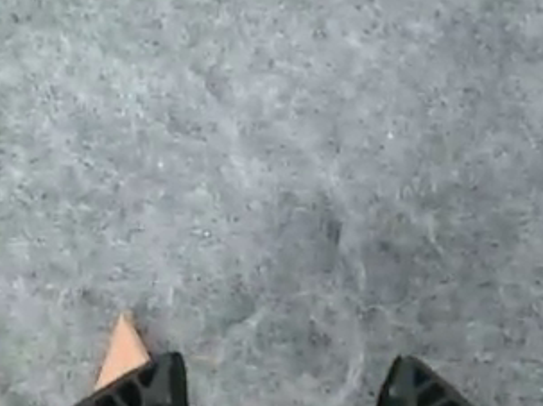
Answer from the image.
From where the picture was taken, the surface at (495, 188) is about 208 mm away.
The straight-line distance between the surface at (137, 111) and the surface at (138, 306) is 51 mm.
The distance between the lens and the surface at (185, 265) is 199 mm.
